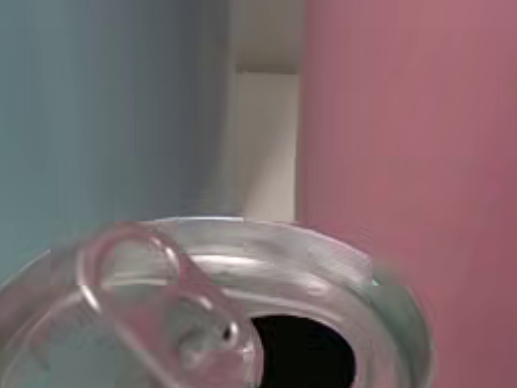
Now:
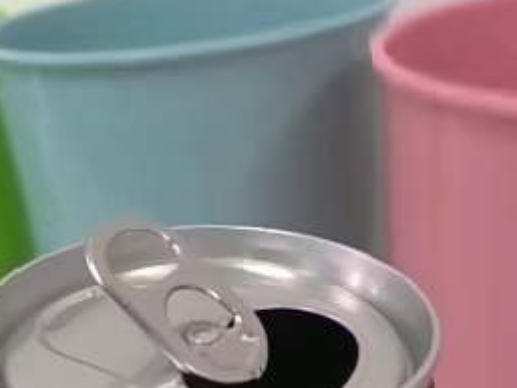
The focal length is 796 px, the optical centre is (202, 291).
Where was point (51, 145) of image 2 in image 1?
out of view
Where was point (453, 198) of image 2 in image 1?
out of view
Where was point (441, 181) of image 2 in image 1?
out of view
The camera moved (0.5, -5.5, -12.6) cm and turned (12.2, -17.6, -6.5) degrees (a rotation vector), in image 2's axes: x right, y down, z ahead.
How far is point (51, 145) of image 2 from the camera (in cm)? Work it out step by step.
In image 1: out of view, so can't triangulate
Depth ≈ 28.0 cm
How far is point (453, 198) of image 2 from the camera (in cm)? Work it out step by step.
In image 1: out of view, so can't triangulate
Depth ≈ 18.6 cm
